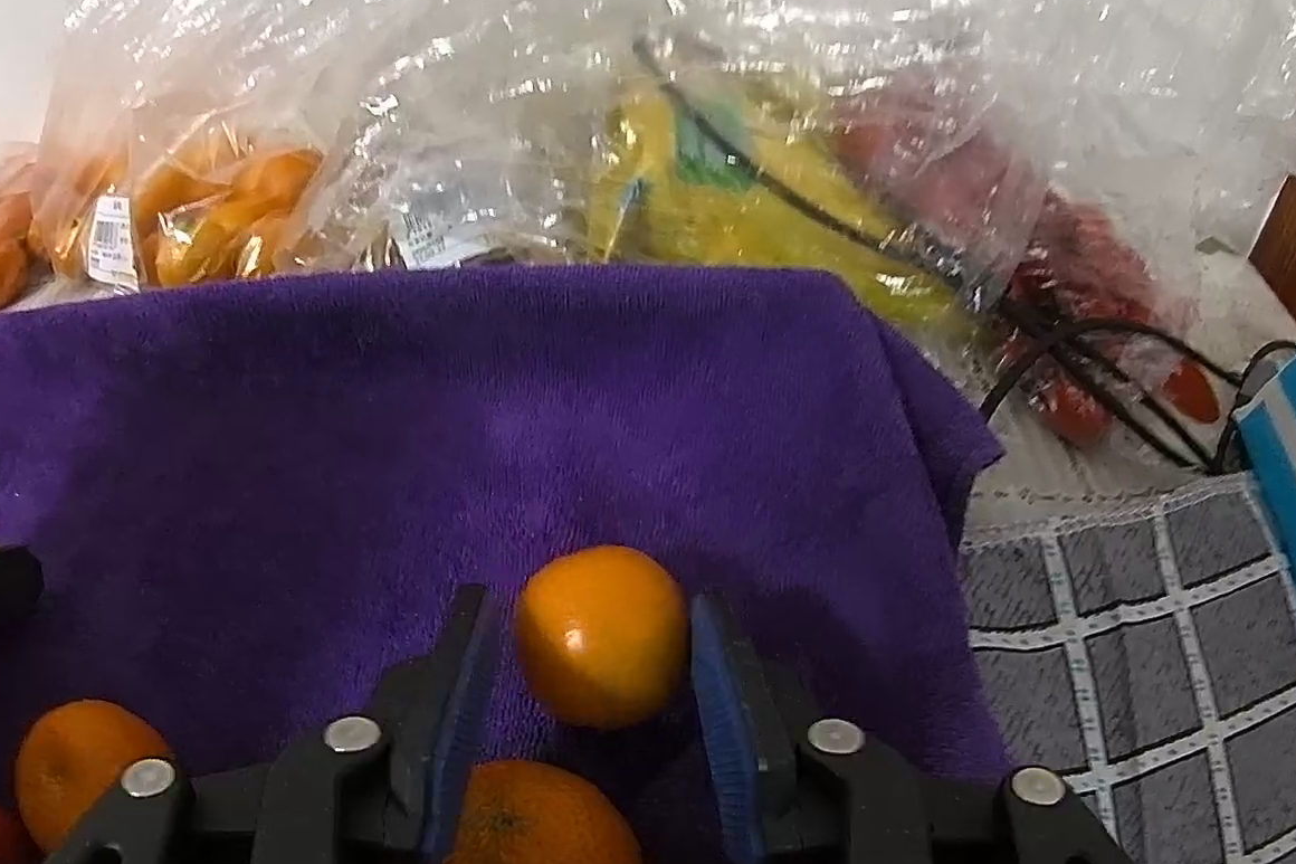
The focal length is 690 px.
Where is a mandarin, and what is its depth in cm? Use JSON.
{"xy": [601, 633], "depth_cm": 10.5}
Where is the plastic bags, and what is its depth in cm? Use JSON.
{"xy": [580, 40], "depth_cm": 19.4}
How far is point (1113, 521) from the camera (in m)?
0.15
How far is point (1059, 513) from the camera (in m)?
0.16
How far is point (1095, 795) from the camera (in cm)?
11.0
